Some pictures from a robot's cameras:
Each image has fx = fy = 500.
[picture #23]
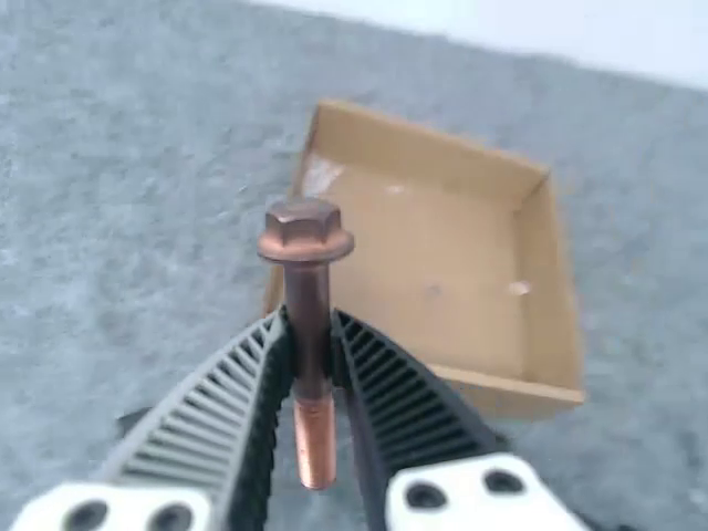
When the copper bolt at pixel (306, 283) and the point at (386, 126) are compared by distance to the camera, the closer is the copper bolt at pixel (306, 283).
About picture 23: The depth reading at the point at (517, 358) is 279 mm.
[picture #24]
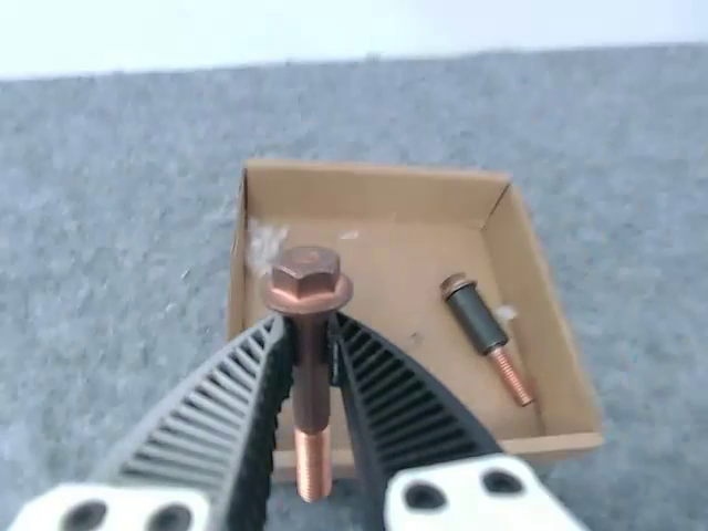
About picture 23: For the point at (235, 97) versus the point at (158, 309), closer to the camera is the point at (158, 309).
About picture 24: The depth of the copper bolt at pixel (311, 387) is 125 mm.
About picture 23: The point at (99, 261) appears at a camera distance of 243 mm.
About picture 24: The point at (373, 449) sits 84 mm from the camera.
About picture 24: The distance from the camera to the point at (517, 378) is 278 mm.
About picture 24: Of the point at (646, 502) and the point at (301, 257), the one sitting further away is the point at (646, 502).
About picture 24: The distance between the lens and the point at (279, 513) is 232 mm.
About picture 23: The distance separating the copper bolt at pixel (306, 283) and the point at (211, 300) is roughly 153 mm.
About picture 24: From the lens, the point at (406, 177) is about 301 mm away.
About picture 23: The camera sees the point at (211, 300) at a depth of 249 mm.
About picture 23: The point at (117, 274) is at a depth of 242 mm.
